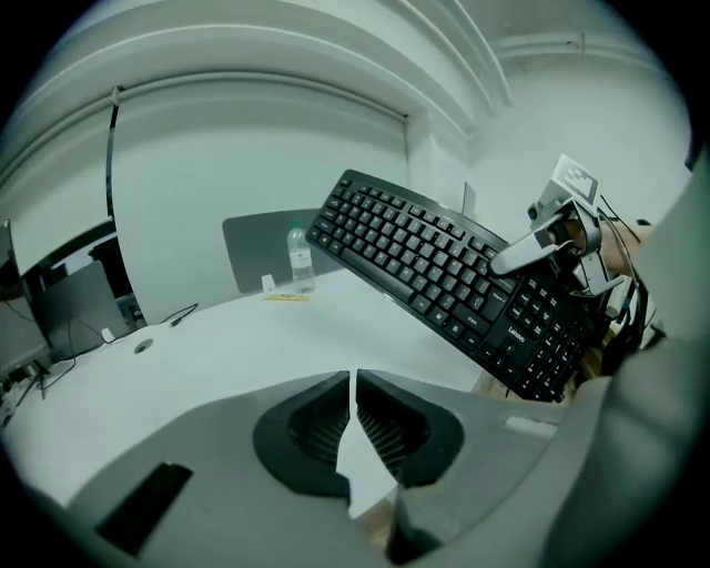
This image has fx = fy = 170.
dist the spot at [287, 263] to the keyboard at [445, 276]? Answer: ~50.7 cm
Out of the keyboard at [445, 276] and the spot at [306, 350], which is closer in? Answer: the keyboard at [445, 276]
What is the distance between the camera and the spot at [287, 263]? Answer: ~55.0 cm
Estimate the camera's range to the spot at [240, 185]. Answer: ~57.9 cm
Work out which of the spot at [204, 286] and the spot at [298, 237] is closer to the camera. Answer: the spot at [298, 237]
